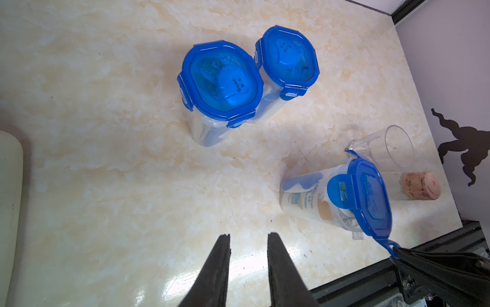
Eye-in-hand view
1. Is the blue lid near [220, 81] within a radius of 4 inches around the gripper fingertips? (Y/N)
N
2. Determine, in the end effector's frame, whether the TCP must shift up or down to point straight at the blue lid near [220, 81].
up
